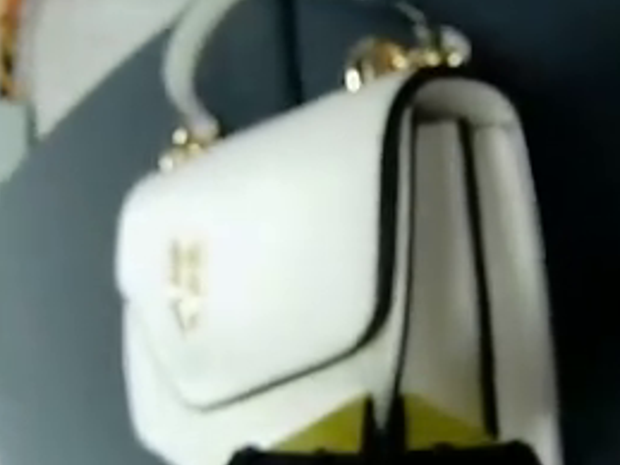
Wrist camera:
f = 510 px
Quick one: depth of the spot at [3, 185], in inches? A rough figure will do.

roughly 24 inches

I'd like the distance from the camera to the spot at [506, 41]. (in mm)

roughly 162 millimetres

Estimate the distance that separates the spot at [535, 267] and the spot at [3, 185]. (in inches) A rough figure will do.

roughly 27 inches

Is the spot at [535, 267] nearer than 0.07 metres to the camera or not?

no

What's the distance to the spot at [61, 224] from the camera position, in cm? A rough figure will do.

roughly 44 centimetres

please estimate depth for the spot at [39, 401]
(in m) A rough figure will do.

roughly 0.57 metres

